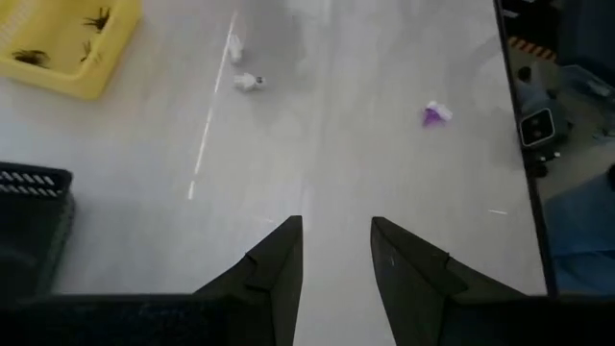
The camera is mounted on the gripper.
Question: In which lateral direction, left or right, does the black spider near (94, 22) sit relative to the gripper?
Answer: My answer: left.

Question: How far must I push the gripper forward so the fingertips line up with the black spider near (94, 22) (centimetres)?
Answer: 26.9 centimetres.

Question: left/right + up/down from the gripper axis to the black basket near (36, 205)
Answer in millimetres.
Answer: It's 244 millimetres left and 58 millimetres down.

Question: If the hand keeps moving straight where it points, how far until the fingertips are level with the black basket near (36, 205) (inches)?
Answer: Estimated 5.6 inches.

